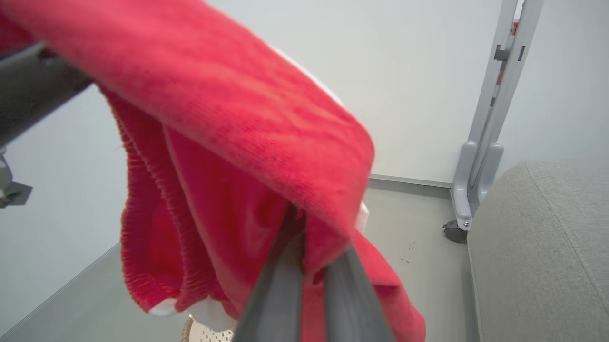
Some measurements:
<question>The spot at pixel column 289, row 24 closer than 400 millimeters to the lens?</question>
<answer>no</answer>
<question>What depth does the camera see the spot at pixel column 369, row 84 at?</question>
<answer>about 714 millimeters</answer>
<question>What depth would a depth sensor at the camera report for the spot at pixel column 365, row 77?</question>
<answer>about 707 millimeters</answer>
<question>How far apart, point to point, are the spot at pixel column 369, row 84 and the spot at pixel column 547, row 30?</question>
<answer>about 421 millimeters</answer>
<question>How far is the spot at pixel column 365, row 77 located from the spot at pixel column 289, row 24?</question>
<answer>about 284 millimeters</answer>
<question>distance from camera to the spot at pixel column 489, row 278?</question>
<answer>about 374 millimeters</answer>
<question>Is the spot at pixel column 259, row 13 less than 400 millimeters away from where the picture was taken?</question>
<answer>no</answer>
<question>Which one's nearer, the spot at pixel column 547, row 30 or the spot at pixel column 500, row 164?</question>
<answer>the spot at pixel column 547, row 30</answer>
